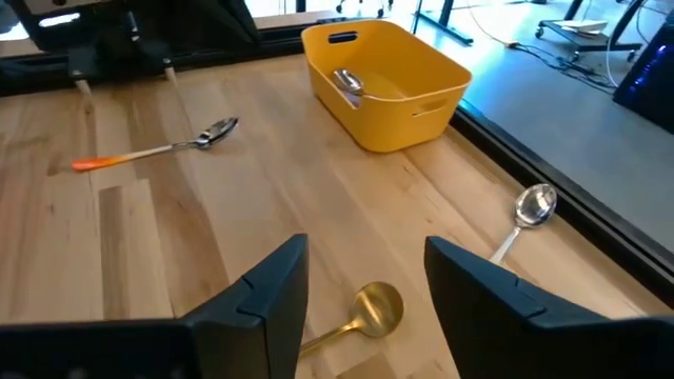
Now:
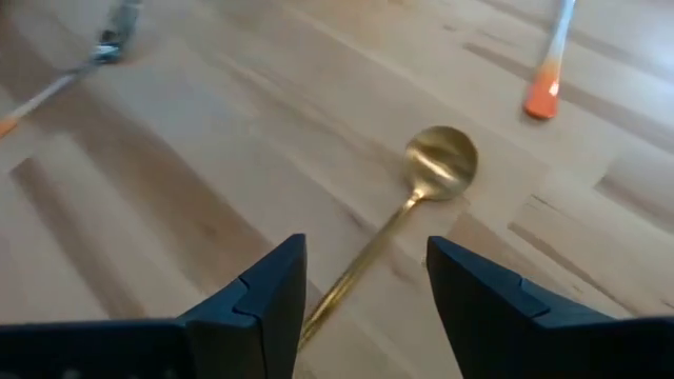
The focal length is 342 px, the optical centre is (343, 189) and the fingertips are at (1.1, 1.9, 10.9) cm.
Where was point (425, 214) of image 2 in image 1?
[353, 341]
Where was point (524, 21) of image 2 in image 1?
[480, 236]
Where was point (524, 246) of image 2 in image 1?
out of view
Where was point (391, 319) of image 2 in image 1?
out of view
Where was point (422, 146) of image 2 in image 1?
[370, 293]
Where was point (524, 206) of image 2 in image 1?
[426, 367]
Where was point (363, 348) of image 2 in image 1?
out of view
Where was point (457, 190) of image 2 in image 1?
[380, 332]
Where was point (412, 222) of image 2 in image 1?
[342, 342]
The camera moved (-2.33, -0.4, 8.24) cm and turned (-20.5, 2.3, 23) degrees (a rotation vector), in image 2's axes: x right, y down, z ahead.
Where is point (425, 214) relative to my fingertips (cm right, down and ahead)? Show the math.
In image 1: (353, 341)
Lens distortion: small
Without the rotation = (353, 341) rotated by (20.5, -2.3, -23) degrees = (370, 201)
Disparity in x = 370 - 425 = -55 px
Pixels from centre = 370 - 343 = 27 px
Depth = (focal length * move right - pixels from centre * move ahead) / disparity = (342 * (-2.33) - 27 * 8.24) / (-55) = (-796.86 - 222.48) / (-55) = -1019.34 / (-55) = 18.5 cm
Right of the camera = (x - centre x) * depth / focal length = (425 - 343) * 18.5 / 342 = 4.4 cm
Down from the camera = (y - centre y) * depth / focal length = (214 - 189) * 18.5 / 342 = 1.4 cm
Offset = (right, down, depth) - fingertips = (4.4, 1.4, 18.5) - (1.1, 1.9, 10.9) = (3.3, -0.5, 7.6) cm
Is that point where the fingertips would close? no
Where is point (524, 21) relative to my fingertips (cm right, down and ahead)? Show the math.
In image 1: (480, 236)
Lens distortion: small
Without the rotation = (480, 236) rotated by (20.5, -2.3, -23) degrees = (453, 59)
Disparity in x = 453 - 524 = -71 px
Pixels from centre = 453 - 343 = 110 px
Depth = (focal length * move right - pixels from centre * move ahead) / disparity = (342 * (-2.33) - 110 * 8.24) / (-71) = (-796.86 - 906.4) / (-71) = -1703.26 / (-71) = 24.0 cm
Right of the camera ≈ 12.9 cm
Down from the camera ≈ -11.9 cm
Offset = (right, down, depth) - fingertips = (12.9, -11.9, 24.0) - (1.1, 1.9, 10.9) = (11.8, -13.8, 13.1) cm
Is that point where the fingertips would close? no
